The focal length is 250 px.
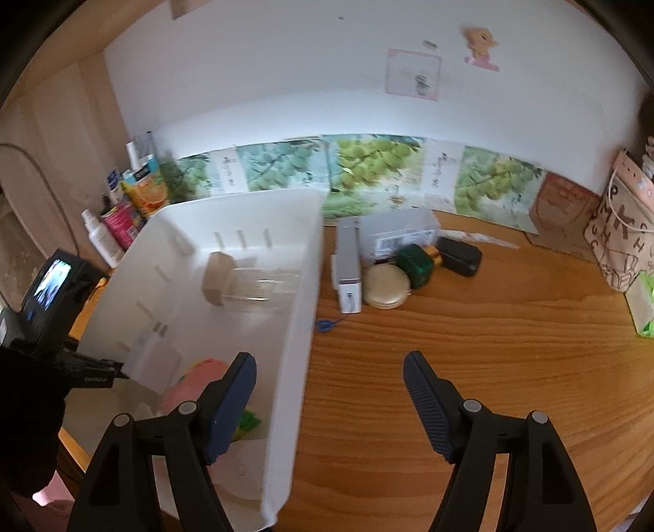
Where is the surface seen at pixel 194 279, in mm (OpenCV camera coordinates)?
(-189, -12, 315)

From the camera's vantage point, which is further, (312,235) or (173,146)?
(173,146)

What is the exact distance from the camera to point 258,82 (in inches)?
10.62

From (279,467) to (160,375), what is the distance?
16.8 cm

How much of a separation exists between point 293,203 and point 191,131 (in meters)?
0.289

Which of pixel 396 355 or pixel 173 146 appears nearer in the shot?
pixel 396 355

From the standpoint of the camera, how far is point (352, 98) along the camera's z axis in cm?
27.8

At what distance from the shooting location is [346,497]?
15.4cm

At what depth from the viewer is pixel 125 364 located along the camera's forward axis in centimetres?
18.3

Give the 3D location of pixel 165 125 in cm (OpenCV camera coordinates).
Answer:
(-31.4, -30.8, 32.6)

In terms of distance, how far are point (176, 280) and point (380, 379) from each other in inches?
11.85

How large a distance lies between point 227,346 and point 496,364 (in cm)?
28.4

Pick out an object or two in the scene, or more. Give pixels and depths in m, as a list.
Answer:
- tabletop (490,348): 0.220 m
- gold compact (386,286): 0.260 m
- black case (459,252): 0.271 m
- green box (416,262): 0.250 m

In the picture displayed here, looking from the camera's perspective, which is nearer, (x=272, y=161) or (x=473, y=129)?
(x=473, y=129)

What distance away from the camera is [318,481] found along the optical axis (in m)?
0.165

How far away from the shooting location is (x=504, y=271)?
0.910 ft

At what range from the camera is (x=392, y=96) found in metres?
0.264

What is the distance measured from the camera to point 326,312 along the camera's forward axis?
0.266 meters
